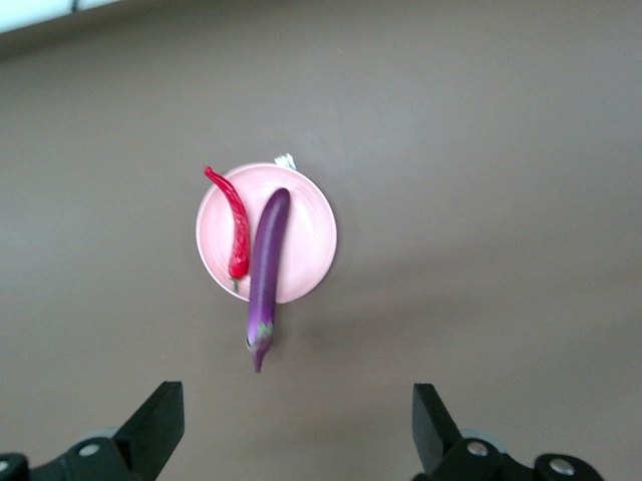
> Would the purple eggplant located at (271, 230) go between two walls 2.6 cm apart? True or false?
false
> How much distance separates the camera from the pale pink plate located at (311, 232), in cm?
55.7 cm
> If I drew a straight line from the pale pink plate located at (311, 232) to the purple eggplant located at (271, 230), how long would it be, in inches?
2.3 in
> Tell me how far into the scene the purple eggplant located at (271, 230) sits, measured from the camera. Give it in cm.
53.4 cm
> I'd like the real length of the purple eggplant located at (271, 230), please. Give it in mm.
241 mm
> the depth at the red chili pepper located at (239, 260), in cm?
55.0 cm
